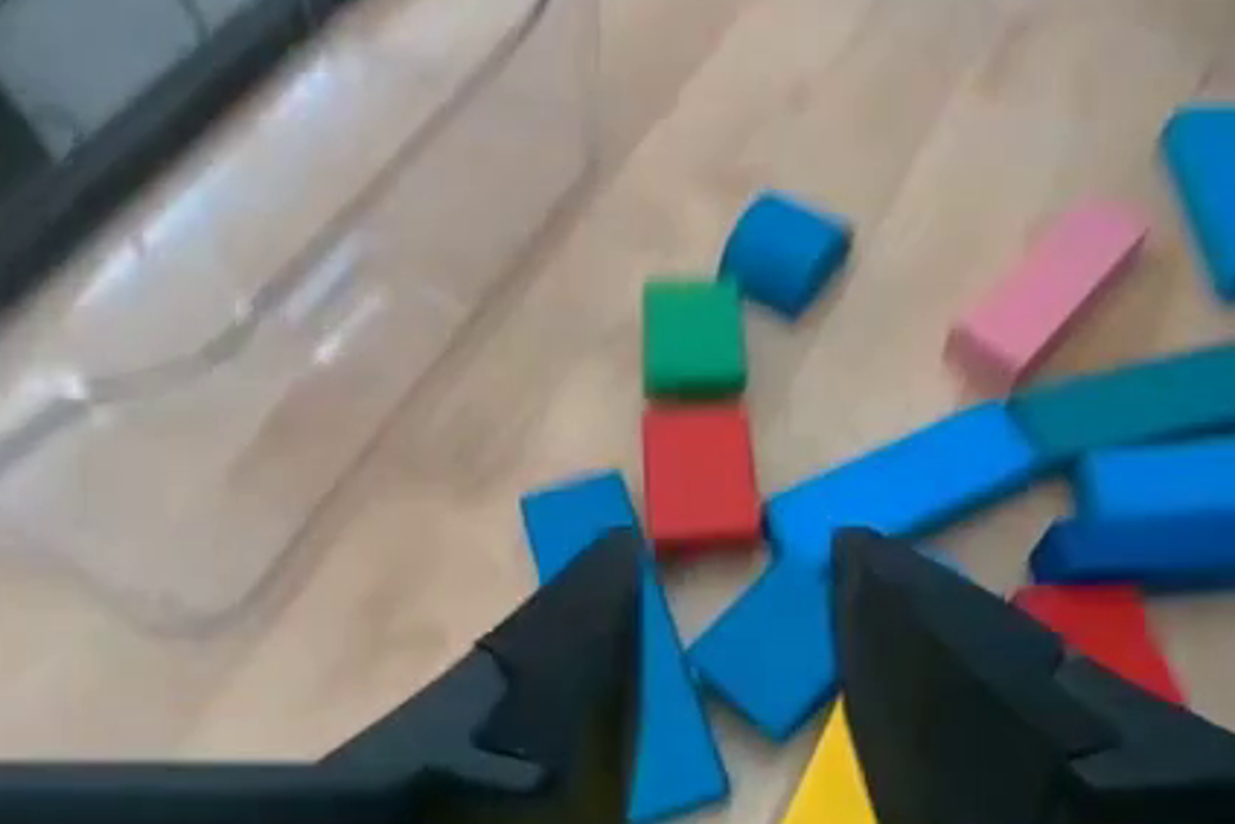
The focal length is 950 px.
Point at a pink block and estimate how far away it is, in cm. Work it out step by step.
Pixel: (1003, 336)
Endpoints: (1019, 263), (1074, 316)
Apparent size = √((1074 - 1019)² + (316 - 263)²) = 76 px
Real size ≈ 2.3 cm
Depth = focal length × real size / apparent size = 950 × 2.3 / 76 = 28.8 cm
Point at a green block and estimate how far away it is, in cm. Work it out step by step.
Pixel: (694, 356)
Endpoints: (645, 339), (741, 339)
Apparent size = 741 - 645 = 96 px
Real size ≈ 2.8 cm
Depth = focal length × real size / apparent size = 950 × 2.8 / 96 = 27.7 cm
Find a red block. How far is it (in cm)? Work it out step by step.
Pixel: (700, 458)
Endpoints: (644, 481), (751, 476)
Apparent size = √((751 - 644)² + (481 - 476)²) = 107 px
Real size ≈ 2.9 cm
Depth = focal length × real size / apparent size = 950 × 2.9 / 107 = 25.7 cm
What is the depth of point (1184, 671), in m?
0.237
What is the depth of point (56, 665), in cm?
25.4
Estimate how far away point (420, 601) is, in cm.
25.8
